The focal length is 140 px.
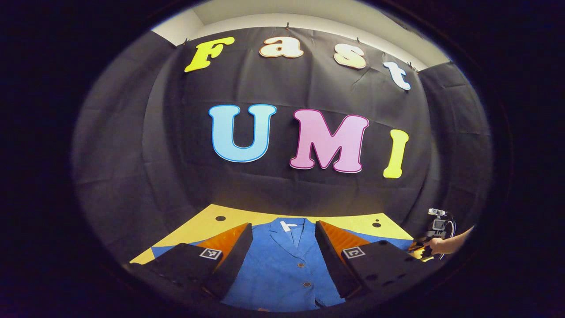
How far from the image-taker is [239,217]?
1.980ft

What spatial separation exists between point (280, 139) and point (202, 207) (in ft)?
2.08

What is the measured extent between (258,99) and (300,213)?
0.63 m

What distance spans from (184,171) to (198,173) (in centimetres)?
10.7

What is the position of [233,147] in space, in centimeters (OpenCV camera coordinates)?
(-21.2, -7.1, 58.6)

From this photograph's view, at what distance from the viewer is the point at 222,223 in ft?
1.72

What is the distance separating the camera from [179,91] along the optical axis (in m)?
0.52

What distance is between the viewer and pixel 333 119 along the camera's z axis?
524mm

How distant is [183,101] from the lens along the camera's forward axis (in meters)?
0.54

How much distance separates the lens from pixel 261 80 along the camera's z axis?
0.50m

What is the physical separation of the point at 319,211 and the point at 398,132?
1.973 ft

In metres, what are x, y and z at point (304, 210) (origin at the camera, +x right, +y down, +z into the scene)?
(0.109, 0.274, 0.653)

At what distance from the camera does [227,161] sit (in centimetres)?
60.8

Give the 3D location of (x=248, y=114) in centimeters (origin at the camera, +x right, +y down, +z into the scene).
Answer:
(-13.9, -22.6, 54.3)

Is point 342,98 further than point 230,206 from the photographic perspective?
No

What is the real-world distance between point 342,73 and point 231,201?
880mm

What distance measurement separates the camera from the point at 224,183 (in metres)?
0.64

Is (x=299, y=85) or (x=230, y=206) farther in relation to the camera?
(x=230, y=206)

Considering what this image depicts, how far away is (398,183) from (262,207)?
2.468ft

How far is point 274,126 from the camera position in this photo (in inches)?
21.68
